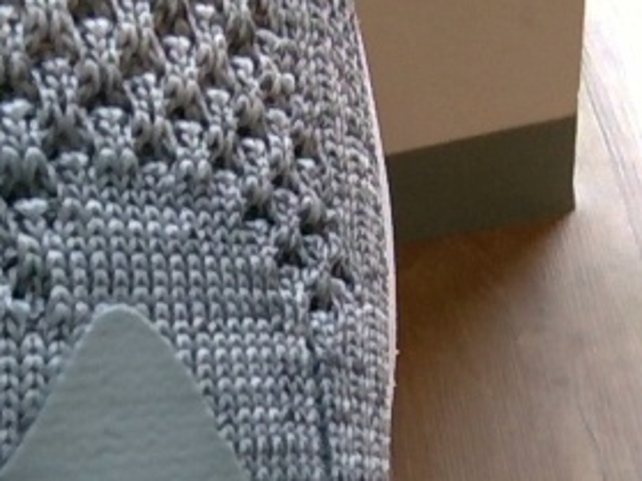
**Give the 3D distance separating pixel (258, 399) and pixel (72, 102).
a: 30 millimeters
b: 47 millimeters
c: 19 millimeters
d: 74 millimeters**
a: 30 millimeters

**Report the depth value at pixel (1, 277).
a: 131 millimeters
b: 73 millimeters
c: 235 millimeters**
b: 73 millimeters

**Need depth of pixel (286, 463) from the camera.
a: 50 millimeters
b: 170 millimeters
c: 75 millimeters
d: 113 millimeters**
c: 75 millimeters

